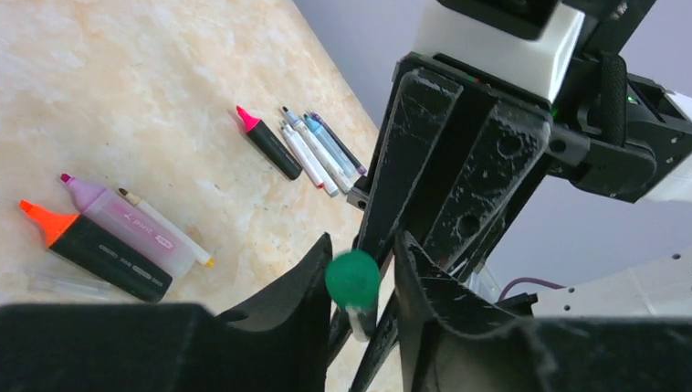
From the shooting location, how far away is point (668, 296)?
351 mm

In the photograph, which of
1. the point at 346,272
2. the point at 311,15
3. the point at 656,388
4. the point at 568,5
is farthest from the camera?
the point at 311,15

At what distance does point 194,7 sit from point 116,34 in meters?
0.125

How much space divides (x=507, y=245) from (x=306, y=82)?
1.611ft

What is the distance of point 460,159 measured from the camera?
145mm

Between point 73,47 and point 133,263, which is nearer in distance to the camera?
point 133,263

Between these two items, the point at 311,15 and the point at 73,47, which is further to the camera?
the point at 311,15

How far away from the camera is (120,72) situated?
0.342 meters

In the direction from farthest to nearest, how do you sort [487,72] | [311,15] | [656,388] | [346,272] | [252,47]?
[311,15], [252,47], [487,72], [346,272], [656,388]

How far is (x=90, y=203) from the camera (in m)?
0.269

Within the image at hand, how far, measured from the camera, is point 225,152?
0.396 m

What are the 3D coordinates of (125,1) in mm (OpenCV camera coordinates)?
(-209, -185, 380)

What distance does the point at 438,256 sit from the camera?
0.499 feet

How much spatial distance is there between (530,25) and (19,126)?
309 mm

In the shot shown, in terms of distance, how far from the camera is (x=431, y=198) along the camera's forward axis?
0.497 ft

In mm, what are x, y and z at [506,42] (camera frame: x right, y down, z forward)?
(58, -55, 138)

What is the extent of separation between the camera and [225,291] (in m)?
0.330

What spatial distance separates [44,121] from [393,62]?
0.539 meters

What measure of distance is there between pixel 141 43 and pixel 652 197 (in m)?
0.434

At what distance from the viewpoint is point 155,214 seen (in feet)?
0.997

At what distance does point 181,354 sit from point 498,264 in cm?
82.4

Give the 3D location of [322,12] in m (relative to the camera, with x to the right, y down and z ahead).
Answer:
(-0.041, -0.330, 0.704)
